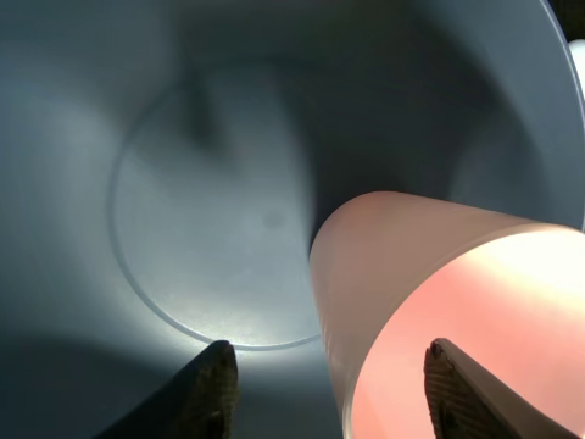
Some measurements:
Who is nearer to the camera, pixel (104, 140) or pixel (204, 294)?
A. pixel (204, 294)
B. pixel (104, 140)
B
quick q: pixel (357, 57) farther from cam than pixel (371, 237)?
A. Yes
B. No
A
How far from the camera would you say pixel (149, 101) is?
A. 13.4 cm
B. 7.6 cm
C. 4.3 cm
A
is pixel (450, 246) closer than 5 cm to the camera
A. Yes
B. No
B
